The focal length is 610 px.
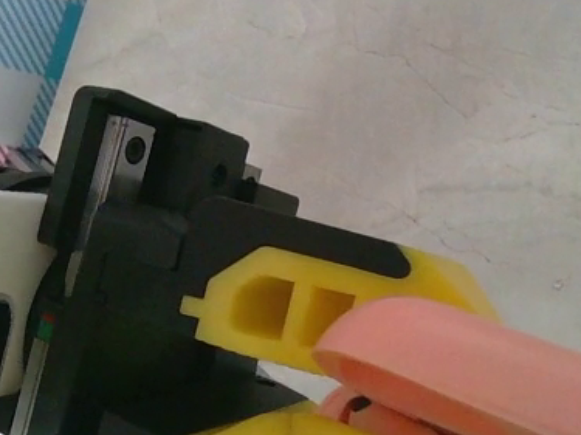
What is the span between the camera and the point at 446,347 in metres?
0.079

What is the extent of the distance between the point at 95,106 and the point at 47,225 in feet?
0.086

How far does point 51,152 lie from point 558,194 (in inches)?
19.79

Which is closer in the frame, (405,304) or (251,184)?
(405,304)

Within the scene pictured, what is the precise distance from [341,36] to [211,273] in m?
0.332

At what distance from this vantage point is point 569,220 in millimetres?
314

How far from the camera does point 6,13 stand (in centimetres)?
61.1

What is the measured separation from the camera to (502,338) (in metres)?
0.080

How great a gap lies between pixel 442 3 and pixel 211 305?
31.2cm

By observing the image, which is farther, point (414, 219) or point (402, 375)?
point (414, 219)

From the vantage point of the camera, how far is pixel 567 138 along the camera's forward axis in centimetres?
31.6

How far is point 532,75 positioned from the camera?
0.329m

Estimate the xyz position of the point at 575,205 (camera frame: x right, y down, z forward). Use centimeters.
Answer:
(14.5, -0.6, 31.2)

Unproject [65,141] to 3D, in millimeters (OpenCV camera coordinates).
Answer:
(-46, -16, 124)

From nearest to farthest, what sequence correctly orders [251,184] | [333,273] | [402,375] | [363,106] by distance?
[402,375] < [333,273] < [251,184] < [363,106]

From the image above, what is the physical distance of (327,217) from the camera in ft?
1.338

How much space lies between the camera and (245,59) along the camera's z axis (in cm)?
46.2

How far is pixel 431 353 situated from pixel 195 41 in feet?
1.505

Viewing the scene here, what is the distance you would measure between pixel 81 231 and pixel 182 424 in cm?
4.4

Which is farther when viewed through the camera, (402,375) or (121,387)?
(121,387)

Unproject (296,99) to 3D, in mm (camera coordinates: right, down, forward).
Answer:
(4, -83, 429)

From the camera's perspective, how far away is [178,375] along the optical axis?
0.133m

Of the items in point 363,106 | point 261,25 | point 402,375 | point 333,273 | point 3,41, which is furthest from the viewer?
point 3,41
